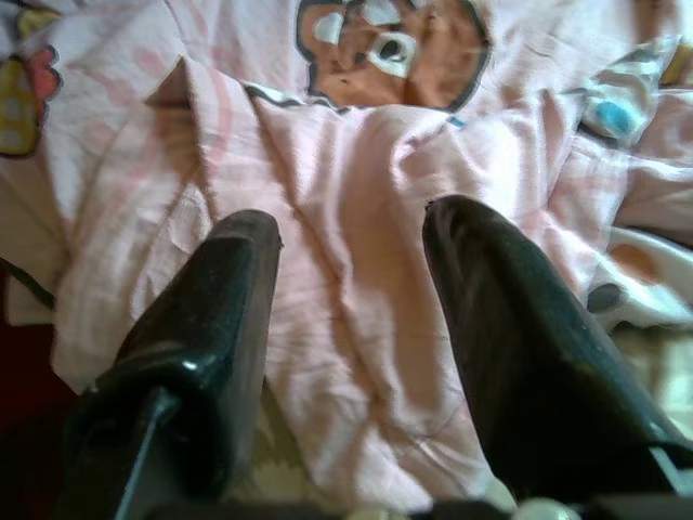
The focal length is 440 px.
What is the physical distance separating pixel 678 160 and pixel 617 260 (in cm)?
8.5

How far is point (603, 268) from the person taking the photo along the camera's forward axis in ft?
0.829

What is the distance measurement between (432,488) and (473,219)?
0.559ft

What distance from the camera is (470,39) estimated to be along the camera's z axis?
1.292 feet

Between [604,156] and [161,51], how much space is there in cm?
30.4

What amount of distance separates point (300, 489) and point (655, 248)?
25.6 cm

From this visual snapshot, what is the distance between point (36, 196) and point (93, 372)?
0.126m

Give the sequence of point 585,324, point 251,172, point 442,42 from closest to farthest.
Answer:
point 585,324, point 251,172, point 442,42

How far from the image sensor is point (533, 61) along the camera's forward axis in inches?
15.08

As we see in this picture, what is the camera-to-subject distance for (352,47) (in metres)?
0.391

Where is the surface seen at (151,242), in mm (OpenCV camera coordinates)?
(-106, -8, 238)

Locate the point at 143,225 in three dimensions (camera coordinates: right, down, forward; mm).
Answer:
(-112, -17, 242)

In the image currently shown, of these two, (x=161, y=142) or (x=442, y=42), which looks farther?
(x=442, y=42)

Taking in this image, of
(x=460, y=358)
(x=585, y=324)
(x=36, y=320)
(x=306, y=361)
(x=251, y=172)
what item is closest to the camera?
(x=585, y=324)

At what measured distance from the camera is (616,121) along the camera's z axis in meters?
0.289

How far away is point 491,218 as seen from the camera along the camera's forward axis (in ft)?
0.268

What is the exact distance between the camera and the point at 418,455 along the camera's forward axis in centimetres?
20.6

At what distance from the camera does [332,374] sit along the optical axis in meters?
0.210

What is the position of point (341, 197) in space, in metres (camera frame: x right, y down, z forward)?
(-0.001, -0.034, 0.245)

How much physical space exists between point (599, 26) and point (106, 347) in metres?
0.502

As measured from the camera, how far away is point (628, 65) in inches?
12.95

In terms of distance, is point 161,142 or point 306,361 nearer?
point 306,361

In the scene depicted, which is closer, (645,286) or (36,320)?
(645,286)
